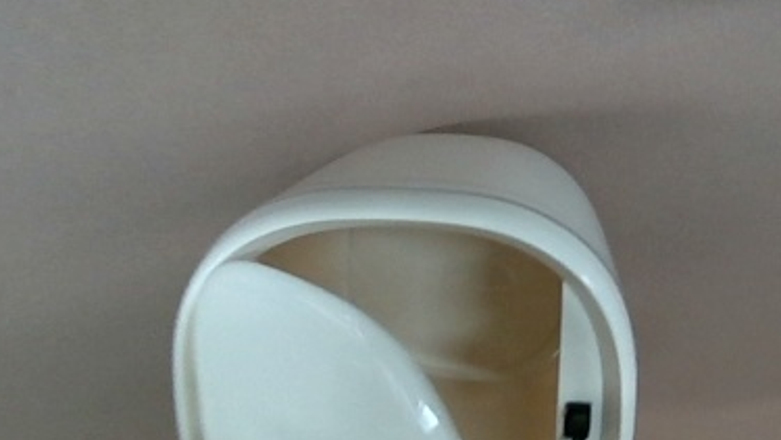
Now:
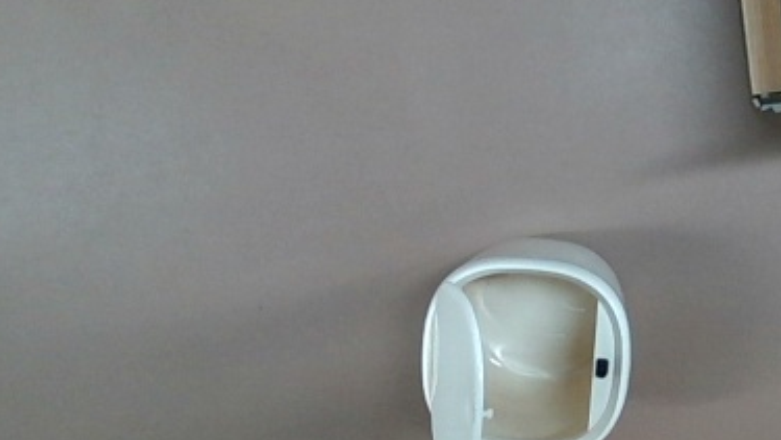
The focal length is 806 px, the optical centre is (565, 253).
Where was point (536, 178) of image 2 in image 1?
[433, 17]
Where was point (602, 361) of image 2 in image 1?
[579, 407]
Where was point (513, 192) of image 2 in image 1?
[391, 48]
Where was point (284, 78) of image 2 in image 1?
out of view
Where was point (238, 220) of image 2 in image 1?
out of view
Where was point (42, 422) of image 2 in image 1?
out of view
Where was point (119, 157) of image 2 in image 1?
out of view
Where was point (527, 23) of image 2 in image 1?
out of view
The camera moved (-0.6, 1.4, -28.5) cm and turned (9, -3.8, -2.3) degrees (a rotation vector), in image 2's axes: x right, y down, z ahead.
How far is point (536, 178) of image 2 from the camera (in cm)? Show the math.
Same point in image 1: (433, 17)
Lens distortion: small
Without the rotation = (433, 17) rotated by (-9, 3.8, 2.3) degrees = (498, 147)
Shift in x = 498 - 536 = -38 px
Pixels from centre = 498 - 565 = -67 px
Depth = (focal length * move right - pixels from centre * move ahead) / shift = (806 * (-0.6) - (-67) * (-28.5)) / (-38) = (-483.6 - 1909.5) / (-38) = -2393.1 / (-38) = 63.0 cm
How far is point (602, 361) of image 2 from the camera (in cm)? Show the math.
Same point in image 1: (579, 407)
Lens distortion: small
Without the rotation = (579, 407) rotated by (-9, 3.8, 2.3) degrees = (625, 546)
Shift in y = 546 - 361 = 185 px
Pixels from centre = 546 - 253 = 293 px
Depth = (focal length * move down - pixels from centre * move ahead) / shift = (806 * 1.4 - 293 * (-28.5)) / 185 = (1128.4 - (-8350.5)) / 185 = 9478.9 / 185 = 51.2 cm
